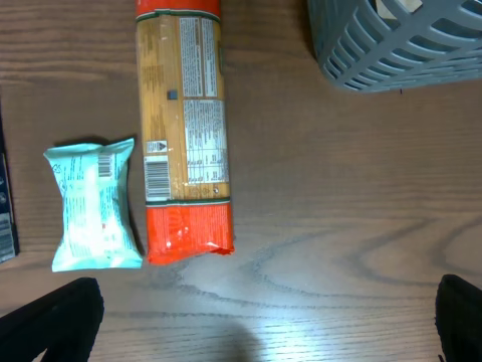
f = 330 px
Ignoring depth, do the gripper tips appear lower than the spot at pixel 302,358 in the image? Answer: No
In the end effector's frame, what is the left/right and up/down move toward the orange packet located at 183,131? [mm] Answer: 68 left / 22 down
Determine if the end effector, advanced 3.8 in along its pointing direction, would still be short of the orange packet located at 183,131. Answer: Yes
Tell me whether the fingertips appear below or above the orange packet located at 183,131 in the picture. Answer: Below
